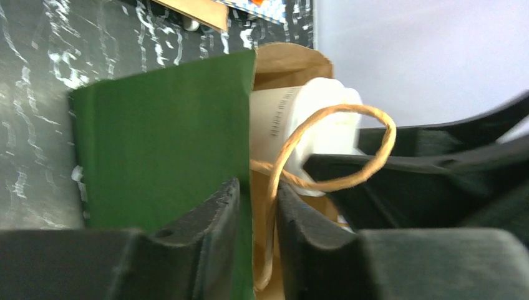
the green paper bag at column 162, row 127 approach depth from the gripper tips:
6 centimeters
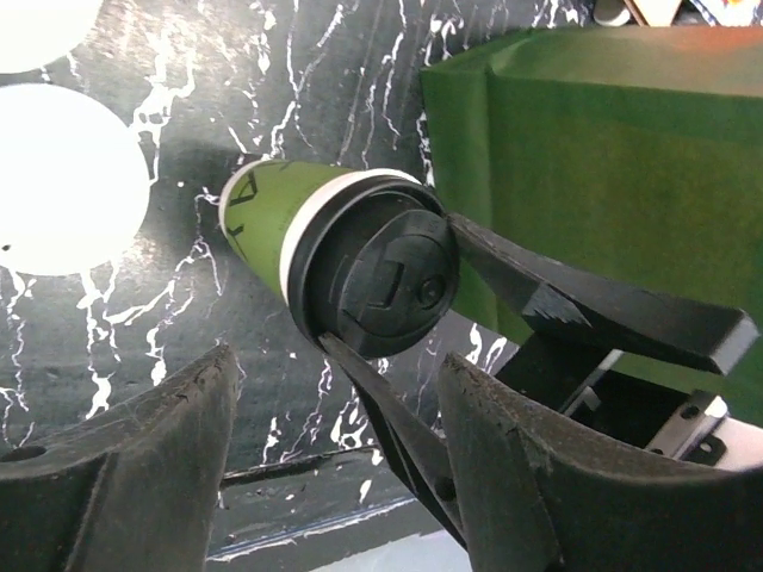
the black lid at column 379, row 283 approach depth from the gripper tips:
6 centimeters
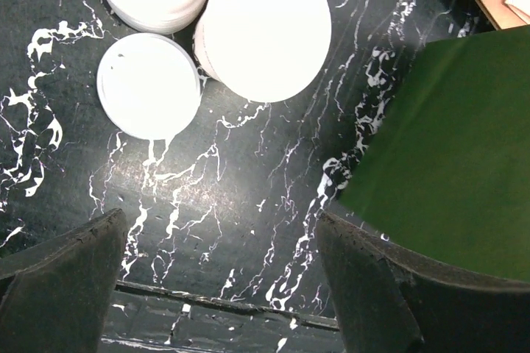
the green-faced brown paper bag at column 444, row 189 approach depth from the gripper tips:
8 centimeters
